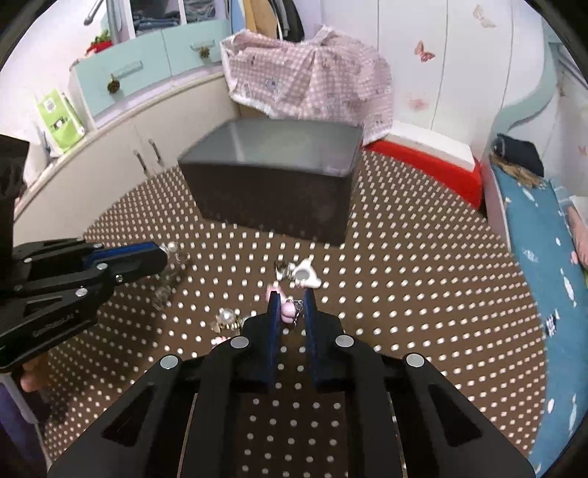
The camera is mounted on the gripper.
Q: Using depth, how far is point 481,188 from the white charm at 306,277?
A: 121.5 cm
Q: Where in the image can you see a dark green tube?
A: The camera can't see the dark green tube from here.
Q: Find an open dark metal box. Give the pixel, then the depth in cm.
A: 272,184, 15.2 cm
